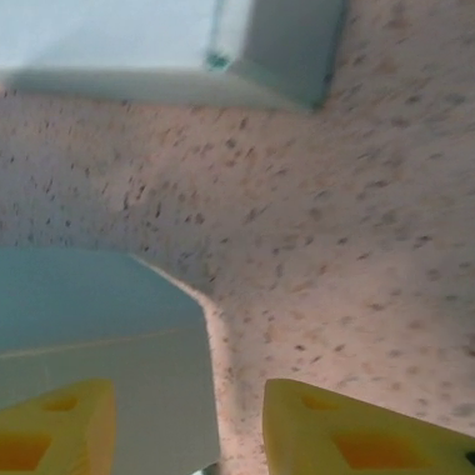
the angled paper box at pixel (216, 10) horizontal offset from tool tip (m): right 0.006
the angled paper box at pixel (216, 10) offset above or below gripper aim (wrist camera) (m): up 0.067
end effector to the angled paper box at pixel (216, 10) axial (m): 0.035
